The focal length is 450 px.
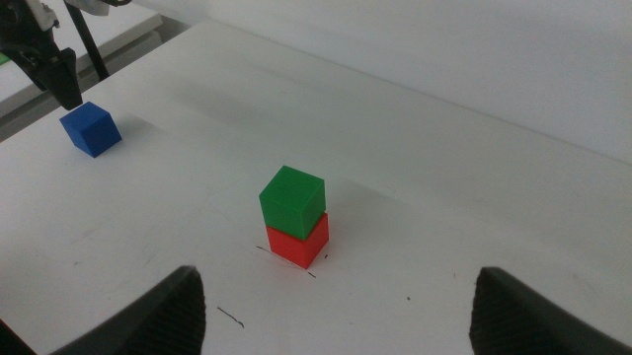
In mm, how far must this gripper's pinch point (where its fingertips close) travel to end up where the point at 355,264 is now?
401

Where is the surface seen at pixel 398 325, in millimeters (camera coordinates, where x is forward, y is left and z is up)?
(460, -85, -153)

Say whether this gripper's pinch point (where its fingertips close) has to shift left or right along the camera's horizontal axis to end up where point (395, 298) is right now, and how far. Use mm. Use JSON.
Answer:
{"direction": "right", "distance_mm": 79}

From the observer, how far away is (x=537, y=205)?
0.560 meters

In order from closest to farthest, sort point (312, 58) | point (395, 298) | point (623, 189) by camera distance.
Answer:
point (395, 298), point (623, 189), point (312, 58)

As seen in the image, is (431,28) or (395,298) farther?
(431,28)

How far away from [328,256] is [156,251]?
204 millimetres

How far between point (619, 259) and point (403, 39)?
0.405 meters

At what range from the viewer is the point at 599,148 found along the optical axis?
609mm

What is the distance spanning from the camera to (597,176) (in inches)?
23.17

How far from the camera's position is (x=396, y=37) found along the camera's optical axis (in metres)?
0.682

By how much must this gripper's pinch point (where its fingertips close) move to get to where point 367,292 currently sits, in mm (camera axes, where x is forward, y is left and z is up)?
(369, -50, -95)

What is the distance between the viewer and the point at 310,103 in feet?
2.332

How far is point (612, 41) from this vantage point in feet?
1.689

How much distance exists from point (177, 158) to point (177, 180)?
0.144 ft

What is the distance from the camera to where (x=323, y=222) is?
1.647ft

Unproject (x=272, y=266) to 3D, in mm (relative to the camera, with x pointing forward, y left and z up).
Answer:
(514, 50, -104)

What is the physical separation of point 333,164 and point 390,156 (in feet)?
0.270

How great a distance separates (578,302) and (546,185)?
0.167 m

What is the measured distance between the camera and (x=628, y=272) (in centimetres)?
48.9

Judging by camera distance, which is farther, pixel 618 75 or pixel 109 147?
pixel 109 147

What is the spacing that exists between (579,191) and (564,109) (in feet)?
0.372

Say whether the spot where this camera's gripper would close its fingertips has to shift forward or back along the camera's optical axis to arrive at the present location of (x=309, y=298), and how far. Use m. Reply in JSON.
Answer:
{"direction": "forward", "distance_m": 0.367}

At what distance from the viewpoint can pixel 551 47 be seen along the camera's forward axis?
0.560 metres

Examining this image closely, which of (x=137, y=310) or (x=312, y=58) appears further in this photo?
(x=312, y=58)

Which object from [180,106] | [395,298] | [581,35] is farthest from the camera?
[180,106]

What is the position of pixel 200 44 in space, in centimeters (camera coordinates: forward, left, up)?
(83.6, 21.4, 24.6)
